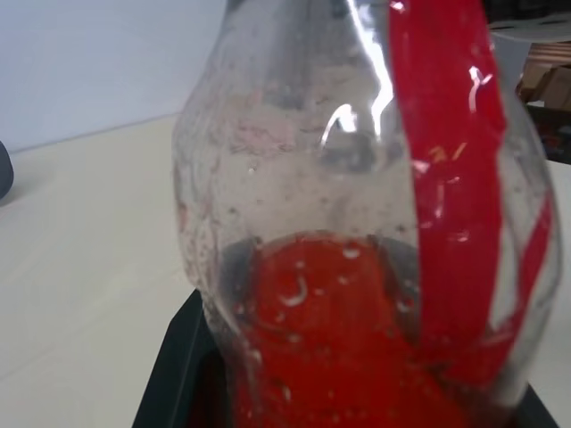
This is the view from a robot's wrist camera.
- farther item, the surface at (78, 341) vs the surface at (179, 355): surface at (78, 341)
- distance camera to the surface at (193, 378) (cm): 5.9
- Distance (the surface at (204, 380), the surface at (78, 341)) (cm): 23.0
- the surface at (5, 192) range from camera (cm): 38.9
- the surface at (185, 333) range from camera (cm): 6.6
- Euclidean the surface at (185, 333)–the surface at (179, 355) (cm): 0.5
- camera-to-surface at (204, 380) distance (cm): 6.2
